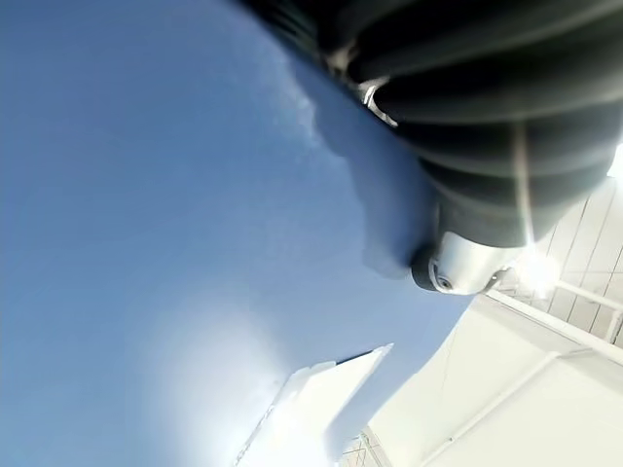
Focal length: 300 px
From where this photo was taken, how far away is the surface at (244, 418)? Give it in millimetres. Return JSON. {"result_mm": 105}
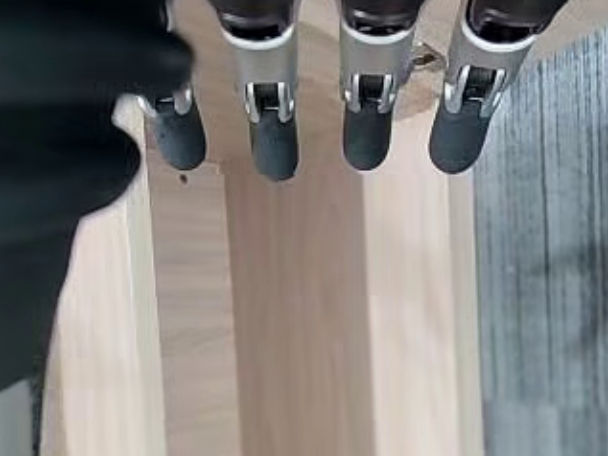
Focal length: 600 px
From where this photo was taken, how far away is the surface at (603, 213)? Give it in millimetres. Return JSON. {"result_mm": 649}
